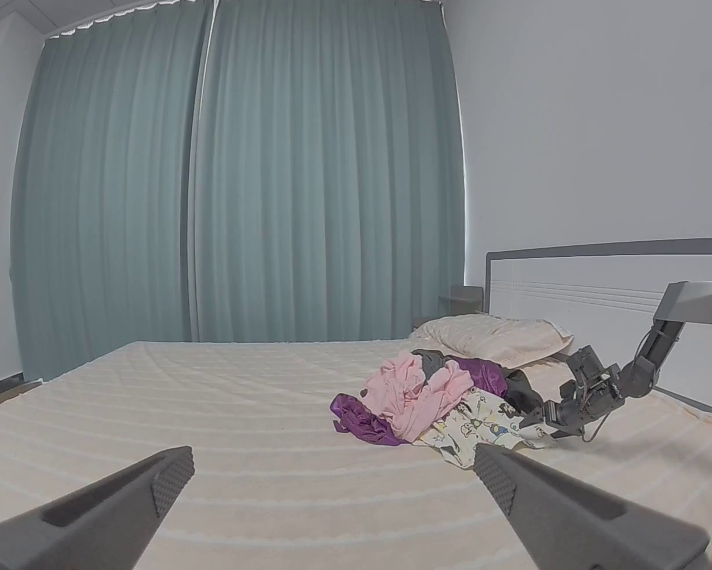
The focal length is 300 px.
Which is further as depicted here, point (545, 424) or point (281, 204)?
point (281, 204)

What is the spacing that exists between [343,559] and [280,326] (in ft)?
5.118

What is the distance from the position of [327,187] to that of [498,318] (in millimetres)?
1231

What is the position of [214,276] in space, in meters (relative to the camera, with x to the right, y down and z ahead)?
(-0.854, -0.055, 1.694)

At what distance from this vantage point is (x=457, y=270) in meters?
1.995

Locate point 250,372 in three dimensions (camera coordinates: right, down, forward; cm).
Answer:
(-37.5, 31.2, 100.5)

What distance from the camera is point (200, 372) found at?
96.3cm

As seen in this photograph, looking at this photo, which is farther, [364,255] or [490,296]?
[364,255]

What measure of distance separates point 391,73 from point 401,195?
871mm

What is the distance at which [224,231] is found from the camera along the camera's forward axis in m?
1.693

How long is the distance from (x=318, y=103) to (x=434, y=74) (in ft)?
2.859

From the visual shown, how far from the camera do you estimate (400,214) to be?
189.3cm

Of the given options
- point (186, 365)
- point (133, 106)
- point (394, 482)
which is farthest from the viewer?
point (133, 106)

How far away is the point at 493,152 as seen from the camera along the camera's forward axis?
157.4 centimetres

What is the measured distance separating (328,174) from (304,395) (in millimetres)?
1395

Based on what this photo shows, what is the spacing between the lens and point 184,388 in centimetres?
81.3

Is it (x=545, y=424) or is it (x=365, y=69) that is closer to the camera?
(x=545, y=424)

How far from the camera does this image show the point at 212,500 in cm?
37.0

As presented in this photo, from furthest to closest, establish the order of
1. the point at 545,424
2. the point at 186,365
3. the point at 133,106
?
the point at 133,106, the point at 186,365, the point at 545,424

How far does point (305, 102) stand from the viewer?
5.713 feet

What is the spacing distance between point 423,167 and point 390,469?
1.836 m

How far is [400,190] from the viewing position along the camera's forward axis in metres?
1.883

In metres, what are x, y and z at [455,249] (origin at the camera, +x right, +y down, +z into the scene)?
(0.670, -0.244, 1.980)
